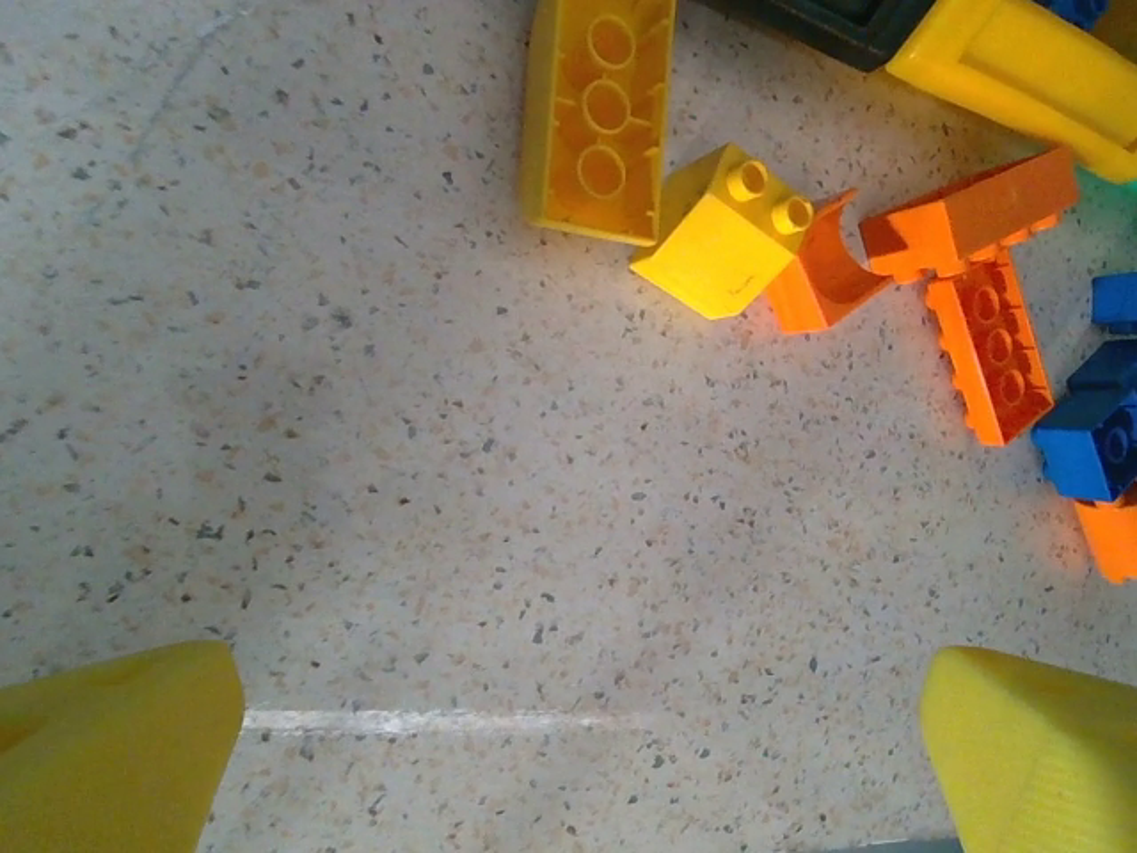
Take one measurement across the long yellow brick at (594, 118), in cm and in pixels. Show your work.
Actual size ≈ 3.5 cm
Edge pixels: (524, 113), (665, 124)
Apparent size = √((665 - 524)² + (124 - 113)²) = 141 px
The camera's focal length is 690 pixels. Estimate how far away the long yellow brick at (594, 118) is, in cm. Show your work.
Depth = focal length · actual size / apparent size = 690 · 3.5 / 141 = 17.1 cm
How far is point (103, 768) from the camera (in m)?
0.069
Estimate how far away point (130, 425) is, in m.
0.148
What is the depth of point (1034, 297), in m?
0.267
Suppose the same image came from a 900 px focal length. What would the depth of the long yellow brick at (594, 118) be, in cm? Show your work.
Depth = focal length · actual size / apparent size = 900 · 3.5 / 141 = 22.3 cm
